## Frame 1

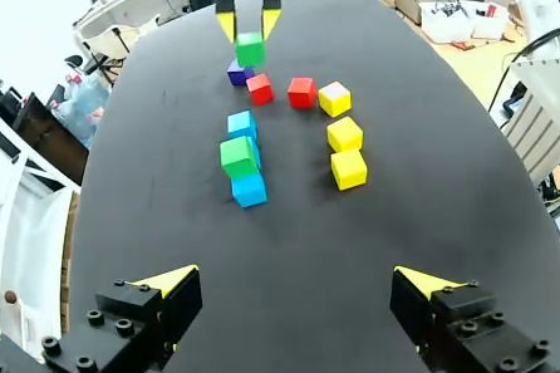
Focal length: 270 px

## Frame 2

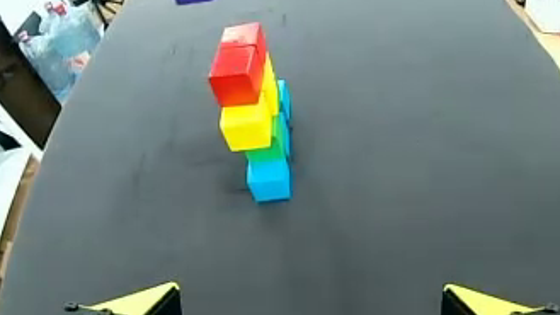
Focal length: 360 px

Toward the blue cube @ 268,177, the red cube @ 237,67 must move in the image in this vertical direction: down.
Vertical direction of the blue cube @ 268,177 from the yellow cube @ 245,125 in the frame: down
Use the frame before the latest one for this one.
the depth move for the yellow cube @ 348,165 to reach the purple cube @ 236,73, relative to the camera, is farther
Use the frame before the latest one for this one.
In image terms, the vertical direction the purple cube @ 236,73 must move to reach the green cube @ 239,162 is down.
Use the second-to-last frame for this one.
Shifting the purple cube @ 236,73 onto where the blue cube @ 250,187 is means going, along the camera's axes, 0.05 m to the right, 0.17 m down and 0.12 m back.
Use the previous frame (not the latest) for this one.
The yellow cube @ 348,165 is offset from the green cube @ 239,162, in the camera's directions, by 0.11 m to the right, 0.00 m down and 0.01 m forward.
